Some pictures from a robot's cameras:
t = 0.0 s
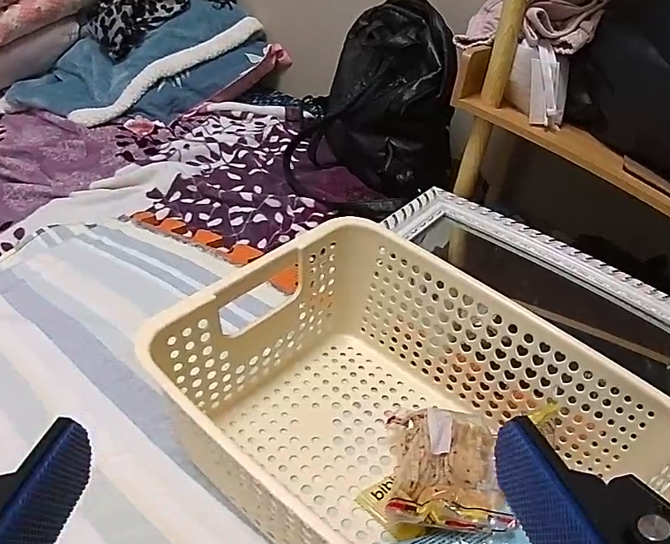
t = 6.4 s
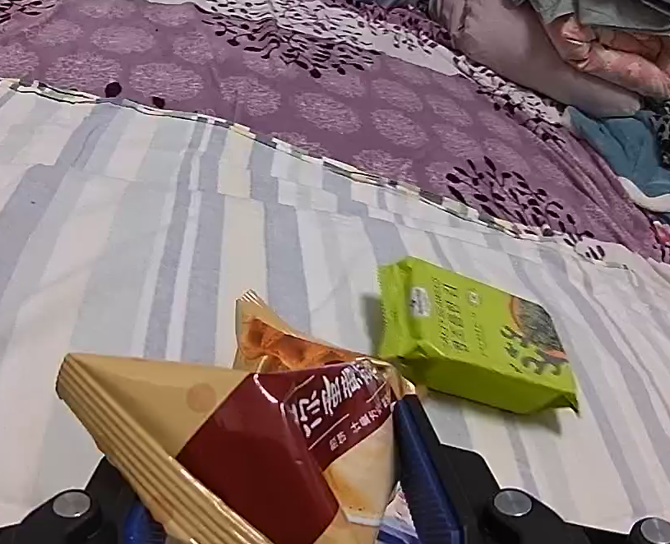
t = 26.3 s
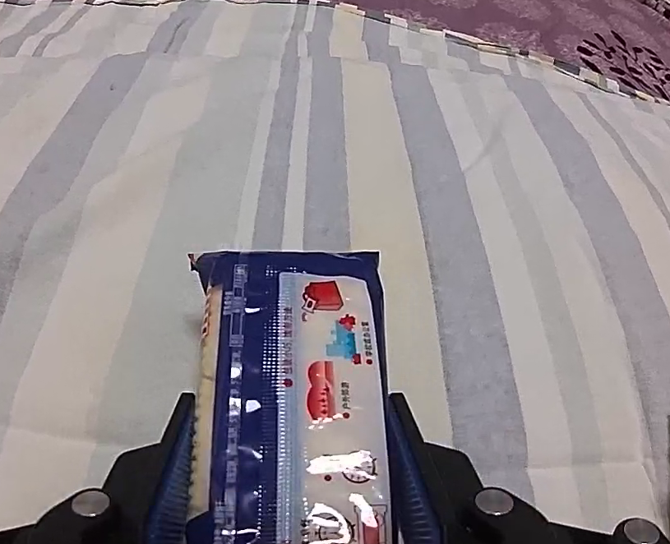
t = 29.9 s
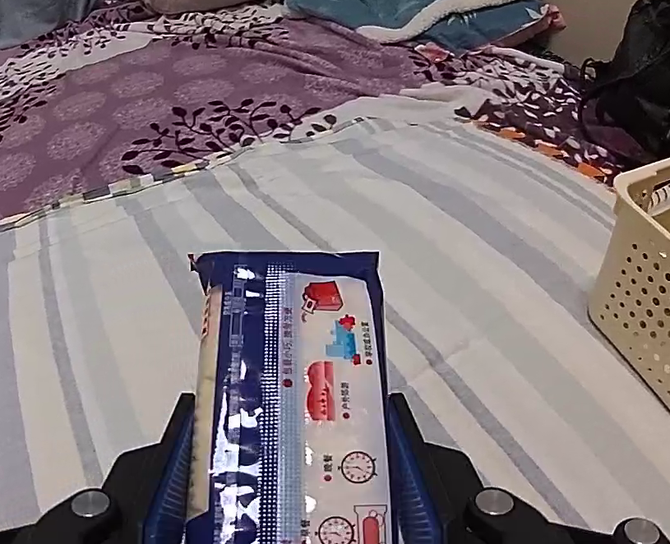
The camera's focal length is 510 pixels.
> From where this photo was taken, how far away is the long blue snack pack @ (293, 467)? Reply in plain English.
I'd estimate 9.8 cm.
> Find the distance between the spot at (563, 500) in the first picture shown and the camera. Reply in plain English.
7.9 cm from the camera.
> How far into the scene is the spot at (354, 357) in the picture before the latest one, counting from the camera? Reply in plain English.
11.6 cm, roughly.
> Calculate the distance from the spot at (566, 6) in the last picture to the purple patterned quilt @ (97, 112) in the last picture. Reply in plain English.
Around 103.1 cm.
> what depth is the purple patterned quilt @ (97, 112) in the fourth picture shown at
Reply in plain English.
The camera is 72.5 cm from the purple patterned quilt @ (97, 112) in the fourth picture shown.
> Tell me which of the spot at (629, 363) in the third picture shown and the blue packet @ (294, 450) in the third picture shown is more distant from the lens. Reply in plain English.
The spot at (629, 363) in the third picture shown, by depth.
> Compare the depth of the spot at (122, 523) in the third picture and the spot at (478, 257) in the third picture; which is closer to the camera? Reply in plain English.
The spot at (122, 523) in the third picture sits closer.
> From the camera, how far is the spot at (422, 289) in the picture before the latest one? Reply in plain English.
It's roughly 19.0 cm from the lens.
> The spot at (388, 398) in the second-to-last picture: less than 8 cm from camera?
No
